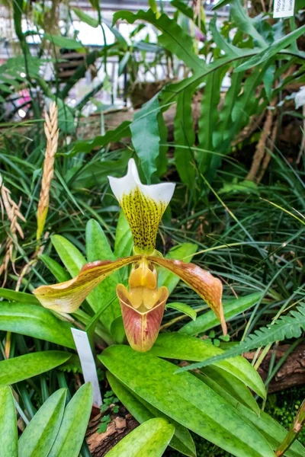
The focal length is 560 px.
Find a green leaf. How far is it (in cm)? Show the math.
Position in the image: (203, 353)
Edges: (158, 338), (263, 384)
Apparent size = sqrt((263 - 158)**2 + (384 - 338)**2) = 115 px
Actual size ~ 7.4 cm
Distance from the camera = focal length * actual size / apparent size = 560 * 7.4 / 115 = 36.0 cm
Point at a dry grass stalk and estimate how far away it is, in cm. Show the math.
Position in the image: (48, 167)
Edges: (39, 239), (54, 103)
Apparent size = sqrt((54 - 39)**2 + (239 - 103)**2) = 137 px
Actual size ~ 10.3 cm
Distance from the camera = focal length * actual size / apparent size = 560 * 10.3 / 137 = 42.1 cm
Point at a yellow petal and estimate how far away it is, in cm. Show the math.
Position in the image: (78, 285)
Edges: (42, 305), (139, 255)
Apparent size = sqrt((139 - 42)**2 + (305 - 255)**2) = 109 px
Actual size ~ 6.8 cm
Distance from the camera = focal length * actual size / apparent size = 560 * 6.8 / 109 = 34.9 cm
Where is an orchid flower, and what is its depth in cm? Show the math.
Position in the image: (142, 268)
Edges: (131, 346), (154, 184)
Apparent size = sqrt((154 - 131)**2 + (346 - 184)**2) = 164 px
Actual size ~ 10.3 cm
Distance from the camera = focal length * actual size / apparent size = 560 * 10.3 / 164 = 35.2 cm
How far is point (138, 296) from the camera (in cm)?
38.3
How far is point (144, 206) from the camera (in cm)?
33.7
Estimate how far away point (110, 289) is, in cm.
41.4
